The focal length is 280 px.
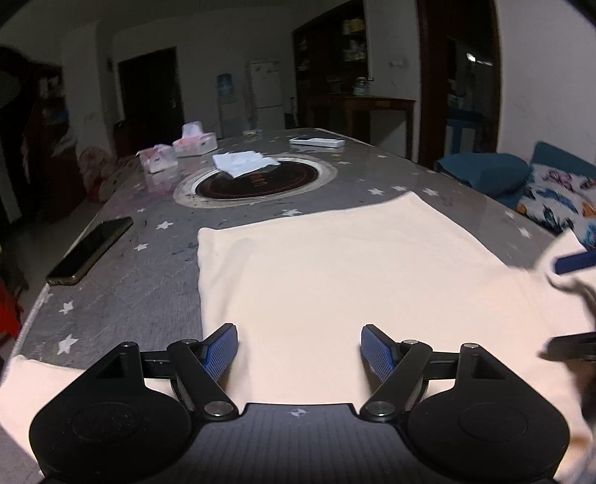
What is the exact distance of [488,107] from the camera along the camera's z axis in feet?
8.533

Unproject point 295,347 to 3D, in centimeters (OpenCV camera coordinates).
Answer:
(-0.3, 5.5, 17.3)

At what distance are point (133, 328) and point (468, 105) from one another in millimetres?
4153

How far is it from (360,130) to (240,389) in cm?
325.8

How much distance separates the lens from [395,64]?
2102mm

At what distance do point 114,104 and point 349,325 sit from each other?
192.70 inches

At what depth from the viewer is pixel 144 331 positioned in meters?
0.195

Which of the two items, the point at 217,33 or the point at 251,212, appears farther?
the point at 217,33

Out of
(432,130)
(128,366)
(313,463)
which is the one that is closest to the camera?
(313,463)

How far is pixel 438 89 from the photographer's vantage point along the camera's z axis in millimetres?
1933

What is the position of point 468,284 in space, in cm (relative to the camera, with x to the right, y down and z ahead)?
(14.7, 2.0, 20.8)

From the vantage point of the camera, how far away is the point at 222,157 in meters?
0.620

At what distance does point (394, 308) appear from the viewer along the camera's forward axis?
0.644 feet

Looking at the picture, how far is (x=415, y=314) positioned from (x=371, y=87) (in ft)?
9.986

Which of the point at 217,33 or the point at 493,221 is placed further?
the point at 217,33

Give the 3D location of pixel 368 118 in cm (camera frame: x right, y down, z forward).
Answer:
(78.3, -163.0, 277.5)

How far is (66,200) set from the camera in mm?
2556

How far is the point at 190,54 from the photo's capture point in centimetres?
336.3

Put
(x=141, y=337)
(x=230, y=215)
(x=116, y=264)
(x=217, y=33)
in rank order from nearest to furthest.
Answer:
(x=141, y=337) → (x=116, y=264) → (x=230, y=215) → (x=217, y=33)

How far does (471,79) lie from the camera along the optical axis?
2599mm

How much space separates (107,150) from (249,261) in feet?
13.719

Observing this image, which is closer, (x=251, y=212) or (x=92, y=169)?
(x=251, y=212)

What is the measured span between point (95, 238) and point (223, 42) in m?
4.866
